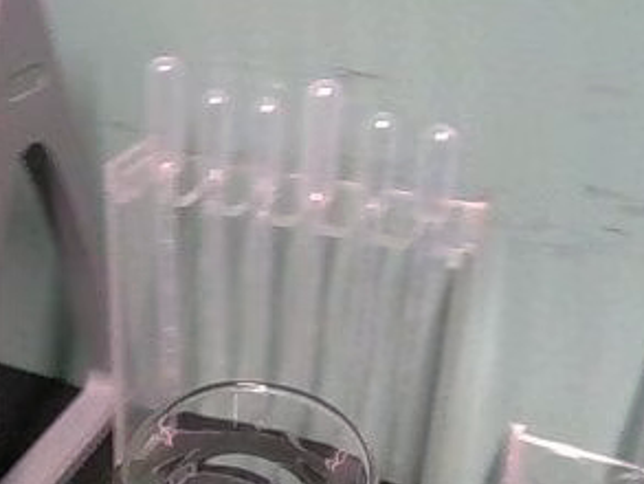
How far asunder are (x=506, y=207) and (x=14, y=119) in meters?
0.215

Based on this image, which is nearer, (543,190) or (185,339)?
(543,190)

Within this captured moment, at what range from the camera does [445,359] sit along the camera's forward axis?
430 mm

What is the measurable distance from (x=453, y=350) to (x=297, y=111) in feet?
0.488

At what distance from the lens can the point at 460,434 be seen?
0.452 metres

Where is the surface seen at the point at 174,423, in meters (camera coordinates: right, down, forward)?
(-0.028, 0.034, 0.162)

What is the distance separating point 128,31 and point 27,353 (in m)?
0.227

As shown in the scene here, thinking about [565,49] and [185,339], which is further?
[185,339]

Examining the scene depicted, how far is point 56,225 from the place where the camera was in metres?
0.416

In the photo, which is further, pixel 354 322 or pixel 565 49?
pixel 354 322

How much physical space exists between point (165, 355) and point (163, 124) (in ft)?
0.407

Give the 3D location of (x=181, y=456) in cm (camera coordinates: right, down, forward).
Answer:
(-2.7, 4.1, 16.3)

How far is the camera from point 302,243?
0.424m

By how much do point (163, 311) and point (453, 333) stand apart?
0.453 ft

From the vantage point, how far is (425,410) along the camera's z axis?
44.9 centimetres

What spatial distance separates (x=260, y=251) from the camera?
0.434m

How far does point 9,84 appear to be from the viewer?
33.4 cm

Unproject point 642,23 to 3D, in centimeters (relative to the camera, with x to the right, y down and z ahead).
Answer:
(12.0, -8.3, 34.3)

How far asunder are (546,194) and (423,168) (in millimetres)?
53

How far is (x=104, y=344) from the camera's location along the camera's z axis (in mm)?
477

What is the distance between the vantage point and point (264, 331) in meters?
0.454
